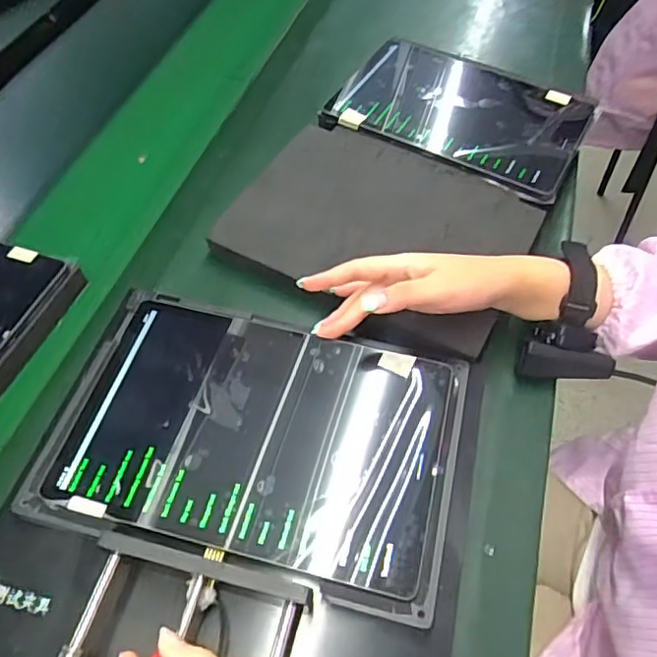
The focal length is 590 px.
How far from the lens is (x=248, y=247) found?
52.4cm

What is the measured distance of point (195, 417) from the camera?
1.389 feet

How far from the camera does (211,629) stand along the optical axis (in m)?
0.363

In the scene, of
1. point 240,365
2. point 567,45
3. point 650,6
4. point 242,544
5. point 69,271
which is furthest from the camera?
point 650,6

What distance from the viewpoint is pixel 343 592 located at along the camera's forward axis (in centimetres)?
36.4

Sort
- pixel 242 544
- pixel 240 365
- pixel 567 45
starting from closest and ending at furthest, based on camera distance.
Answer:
pixel 242 544, pixel 240 365, pixel 567 45

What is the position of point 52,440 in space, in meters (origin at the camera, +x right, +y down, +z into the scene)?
(-0.197, 0.079, 0.424)

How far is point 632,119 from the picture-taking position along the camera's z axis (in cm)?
116.5

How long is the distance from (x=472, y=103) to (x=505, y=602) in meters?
0.505

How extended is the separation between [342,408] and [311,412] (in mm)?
23

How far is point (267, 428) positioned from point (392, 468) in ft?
0.304

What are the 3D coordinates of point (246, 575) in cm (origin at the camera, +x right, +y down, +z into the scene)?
(-4.9, 14.7, 35.4)

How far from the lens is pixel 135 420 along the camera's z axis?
422 millimetres

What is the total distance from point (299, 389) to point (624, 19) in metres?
1.102

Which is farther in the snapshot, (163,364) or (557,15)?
(557,15)

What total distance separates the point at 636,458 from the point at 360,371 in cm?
19.1

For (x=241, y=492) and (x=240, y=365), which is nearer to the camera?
(x=241, y=492)

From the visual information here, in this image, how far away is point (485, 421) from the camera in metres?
0.462

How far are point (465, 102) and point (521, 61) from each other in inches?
9.68

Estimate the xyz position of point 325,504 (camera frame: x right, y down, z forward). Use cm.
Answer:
(-0.2, 11.6, 39.2)

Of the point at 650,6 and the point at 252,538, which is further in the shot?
the point at 650,6

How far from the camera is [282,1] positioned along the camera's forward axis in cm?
137.9

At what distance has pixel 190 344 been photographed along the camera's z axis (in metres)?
0.457
